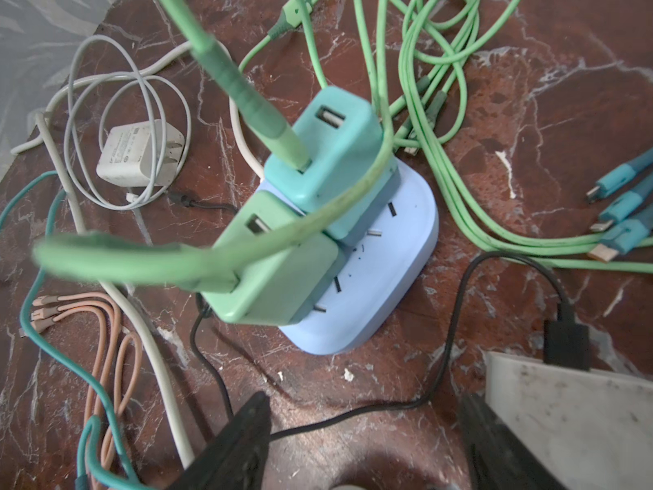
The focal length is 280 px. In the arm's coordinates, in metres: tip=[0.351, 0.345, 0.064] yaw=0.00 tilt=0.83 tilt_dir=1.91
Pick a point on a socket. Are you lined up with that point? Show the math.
Socket: at (374, 288)
Where the gripper would land if it went straight down: (393, 382)
Error right in the picture ≈ 0.000 m
Error up in the picture ≈ 0.040 m
Picture right, in the arm's axes = (cos(yaw), sin(yaw)) = (cos(0.00), sin(0.00)) = (1.000, 0.000)
Picture up, in the arm's axes = (-sin(yaw), cos(yaw)) = (0.000, 1.000)
Move = error right * picture right + error up * picture up = 0.000 * (1.000, 0.000) + 0.040 * (0.000, 1.000) = (0.000, 0.040) m
Target = tip + move = (0.351, 0.345) + (0.000, 0.040) = (0.351, 0.385) m
Distance to move = sqrt(0.000^2 + 0.040^2) = 0.040 m
Lined up (within 0.02 m)? 0.040 >= 0.02, so no
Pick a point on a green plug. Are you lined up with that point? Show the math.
Green plug: at (276, 272)
Where the gripper would land if it went straight down: (393, 382)
Error right in the picture ≈ -0.019 m
Error up in the picture ≈ 0.040 m
Picture right, in the arm's axes = (cos(yaw), sin(yaw)) = (cos(0.00), sin(0.00)) = (1.000, 0.000)
Picture up, in the arm's axes = (-sin(yaw), cos(yaw)) = (0.000, 1.000)
Move = error right * picture right + error up * picture up = -0.019 * (1.000, 0.000) + 0.040 * (0.000, 1.000) = (-0.019, 0.040) m
Target = tip + move = (0.351, 0.345) + (-0.019, 0.040) = (0.332, 0.385) m
Distance to move = sqrt((-0.019)^2 + 0.040^2) = 0.044 m
Lined up (within 0.02 m)? 0.044 >= 0.02, so no
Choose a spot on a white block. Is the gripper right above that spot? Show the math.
White block: at (586, 424)
Where the gripper would land if it went straight down: (393, 382)
Error right in the picture ≈ 0.073 m
Error up in the picture ≈ -0.006 m
Picture right, in the arm's axes = (cos(yaw), sin(yaw)) = (cos(0.00), sin(0.00)) = (1.000, 0.000)
Picture up, in the arm's axes = (-sin(yaw), cos(yaw)) = (0.000, 1.000)
Move = error right * picture right + error up * picture up = 0.073 * (1.000, 0.000) + (-0.006) * (0.000, 1.000) = (0.073, -0.006) m
Target = tip + move = (0.351, 0.345) + (0.073, -0.006) = (0.424, 0.339) m
Distance to move = sqrt(0.073^2 + (-0.006)^2) = 0.073 m
Lined up (within 0.02 m)? 0.073 >= 0.02, so no
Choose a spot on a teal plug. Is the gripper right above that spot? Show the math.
Teal plug: at (336, 148)
Where the gripper would land if it went straight down: (393, 382)
Error right in the picture ≈ 0.004 m
Error up in the picture ≈ 0.075 m
Picture right, in the arm's axes = (cos(yaw), sin(yaw)) = (cos(0.00), sin(0.00)) = (1.000, 0.000)
Picture up, in the arm's axes = (-sin(yaw), cos(yaw)) = (0.000, 1.000)
Move = error right * picture right + error up * picture up = 0.004 * (1.000, 0.000) + 0.075 * (0.000, 1.000) = (0.004, 0.075) m
Target = tip + move = (0.351, 0.345) + (0.004, 0.075) = (0.355, 0.420) m
Distance to move = sqrt(0.004^2 + 0.075^2) = 0.075 m
Lined up (within 0.02 m)? 0.075 >= 0.02, so no
